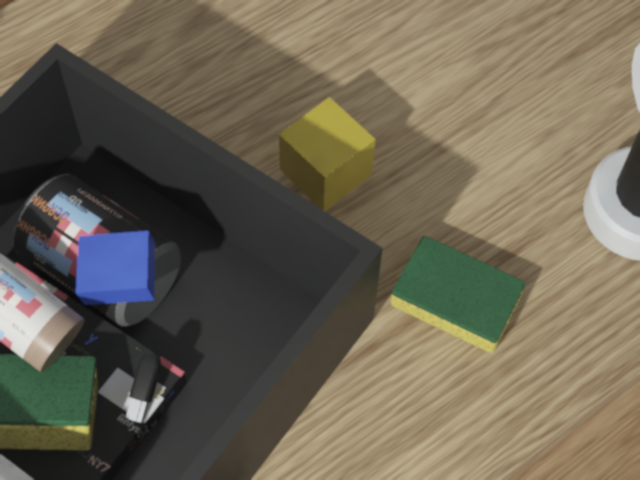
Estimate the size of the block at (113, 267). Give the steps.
True size ≈ 5.4 cm
Edges: (77, 270), (154, 265)
Apparent size = √((154 - 77)² + (270 - 265)²) = 77 px
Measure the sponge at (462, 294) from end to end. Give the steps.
True size ≈ 8.8 cm
Edges: (405, 268), (509, 317)
Apparent size = √((509 - 405)² + (317 - 268)²) = 115 px
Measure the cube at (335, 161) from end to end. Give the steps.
True size ≈ 7.5 cm
Edges: (295, 122), (358, 184)
Apparent size = √((358 - 295)² + (184 - 122)²) = 88 px
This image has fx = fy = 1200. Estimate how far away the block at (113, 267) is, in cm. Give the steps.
Distance = focal length × true size / apparent size = 1200 × 5.4 / 77 = 84.2 cm
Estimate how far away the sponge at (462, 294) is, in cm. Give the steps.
Distance = focal length × true size / apparent size = 1200 × 8.8 / 115 = 91.8 cm
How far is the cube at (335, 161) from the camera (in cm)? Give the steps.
Distance = focal length × true size / apparent size = 1200 × 7.5 / 88 = 102.3 cm
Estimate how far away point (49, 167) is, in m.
0.985
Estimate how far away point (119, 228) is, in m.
0.890
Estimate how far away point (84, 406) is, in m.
0.826
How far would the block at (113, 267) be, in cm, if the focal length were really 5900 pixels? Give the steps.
Distance = focal length × true size / apparent size = 5900 × 5.4 / 77 = 413.8 cm
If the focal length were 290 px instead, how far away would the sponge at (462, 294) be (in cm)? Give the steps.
Distance = focal length × true size / apparent size = 290 × 8.8 / 115 = 22.2 cm
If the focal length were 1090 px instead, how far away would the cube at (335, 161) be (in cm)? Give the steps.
Distance = focal length × true size / apparent size = 1090 × 7.5 / 88 = 92.9 cm
